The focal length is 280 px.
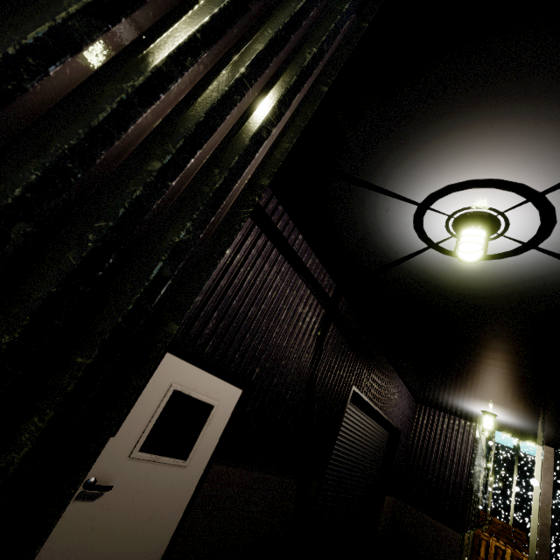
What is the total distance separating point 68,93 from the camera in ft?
2.08

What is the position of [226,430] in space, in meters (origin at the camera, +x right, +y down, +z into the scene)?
(-0.73, 2.04, 3.80)

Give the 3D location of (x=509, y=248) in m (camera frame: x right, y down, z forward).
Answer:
(2.53, -0.34, 3.08)

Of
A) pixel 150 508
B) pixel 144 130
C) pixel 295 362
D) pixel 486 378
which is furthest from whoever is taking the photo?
pixel 486 378

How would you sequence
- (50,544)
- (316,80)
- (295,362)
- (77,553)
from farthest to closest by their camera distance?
(295,362) → (77,553) → (50,544) → (316,80)

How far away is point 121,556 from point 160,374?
1.88 m

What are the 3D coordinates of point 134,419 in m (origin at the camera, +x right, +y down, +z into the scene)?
(-1.51, 1.44, 2.90)

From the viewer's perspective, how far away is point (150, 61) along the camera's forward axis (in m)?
0.76

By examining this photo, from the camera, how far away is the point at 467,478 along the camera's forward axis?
935 centimetres

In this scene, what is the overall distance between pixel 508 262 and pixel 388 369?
5.87 m

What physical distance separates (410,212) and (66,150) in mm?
3317

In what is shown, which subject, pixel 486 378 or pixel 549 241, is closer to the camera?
pixel 549 241

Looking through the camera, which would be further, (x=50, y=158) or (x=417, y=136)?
(x=417, y=136)

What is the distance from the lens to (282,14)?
3.66 feet

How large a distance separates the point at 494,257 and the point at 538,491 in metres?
14.2

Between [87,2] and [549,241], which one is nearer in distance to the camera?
[87,2]

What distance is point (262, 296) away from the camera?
4.03 meters

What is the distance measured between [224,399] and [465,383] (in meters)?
6.49

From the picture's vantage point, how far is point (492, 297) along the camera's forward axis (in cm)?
390

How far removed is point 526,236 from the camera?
2.87m

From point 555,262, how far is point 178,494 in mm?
5003

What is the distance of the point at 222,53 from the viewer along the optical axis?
0.93 meters

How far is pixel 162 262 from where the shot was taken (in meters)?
0.83
